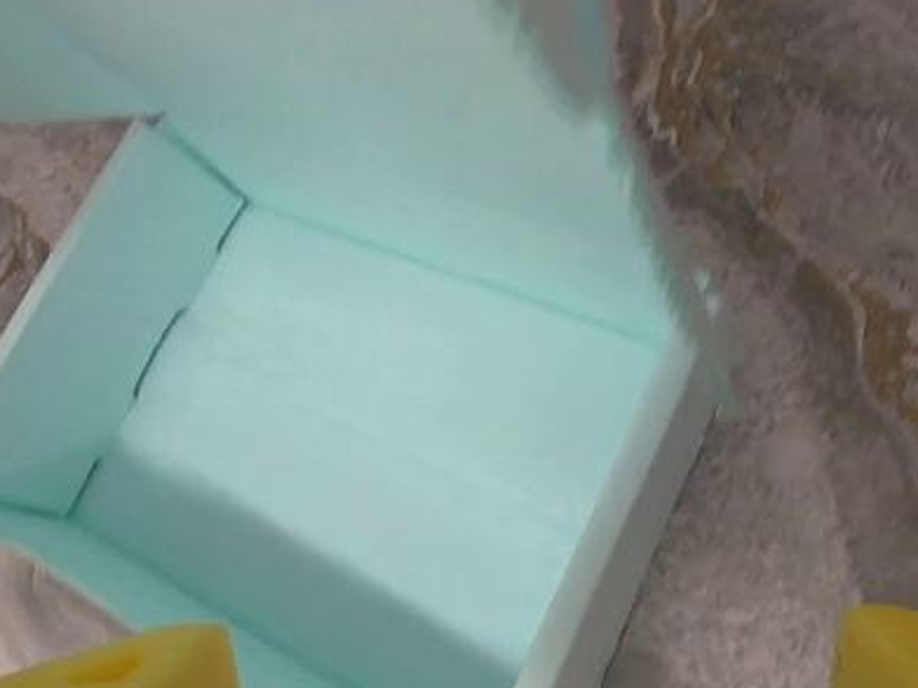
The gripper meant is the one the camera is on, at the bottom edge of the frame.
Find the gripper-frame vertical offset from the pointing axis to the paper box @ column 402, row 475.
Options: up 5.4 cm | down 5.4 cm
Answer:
down 5.4 cm
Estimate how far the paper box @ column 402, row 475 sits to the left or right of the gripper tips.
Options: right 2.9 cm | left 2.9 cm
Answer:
left 2.9 cm
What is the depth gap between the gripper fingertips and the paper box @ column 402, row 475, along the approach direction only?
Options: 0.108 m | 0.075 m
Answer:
0.108 m
